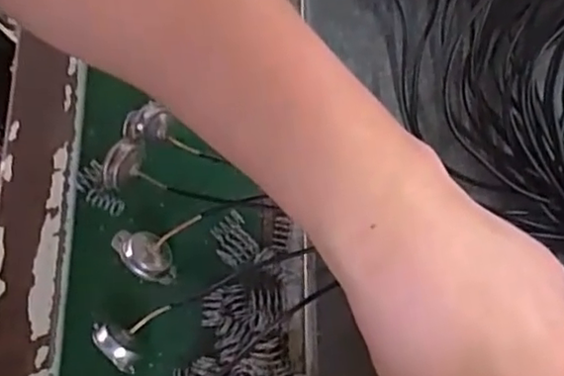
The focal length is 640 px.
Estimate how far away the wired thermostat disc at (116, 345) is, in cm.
31.2
